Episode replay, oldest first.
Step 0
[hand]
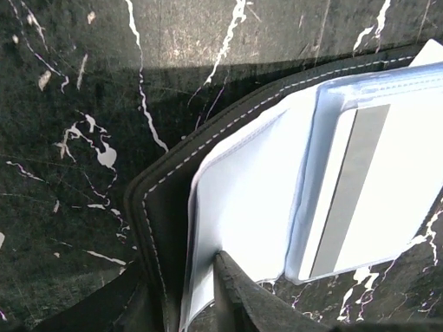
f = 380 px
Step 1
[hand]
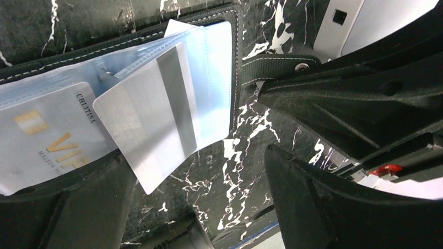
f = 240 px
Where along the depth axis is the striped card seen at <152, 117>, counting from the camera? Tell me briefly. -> Approximately 12.6 centimeters.
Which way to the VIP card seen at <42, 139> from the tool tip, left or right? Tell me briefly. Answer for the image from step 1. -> The VIP card seen at <42, 139>? left.
